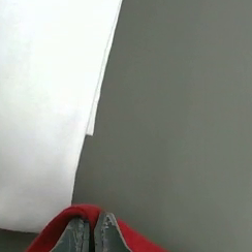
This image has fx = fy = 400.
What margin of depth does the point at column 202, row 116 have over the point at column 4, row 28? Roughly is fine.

I'd say 8 cm.

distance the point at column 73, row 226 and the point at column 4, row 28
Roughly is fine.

The distance is about 12 cm.

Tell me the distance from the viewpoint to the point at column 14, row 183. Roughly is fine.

It's about 20 cm away.

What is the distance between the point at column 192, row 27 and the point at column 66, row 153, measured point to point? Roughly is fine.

roughly 14 cm

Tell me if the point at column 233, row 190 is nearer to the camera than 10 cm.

no

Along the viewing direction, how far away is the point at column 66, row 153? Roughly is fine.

The camera is 21 cm from the point at column 66, row 153.

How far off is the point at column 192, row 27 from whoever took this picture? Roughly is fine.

Depth: 29 cm.

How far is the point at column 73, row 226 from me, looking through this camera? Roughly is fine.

12 cm from the camera.

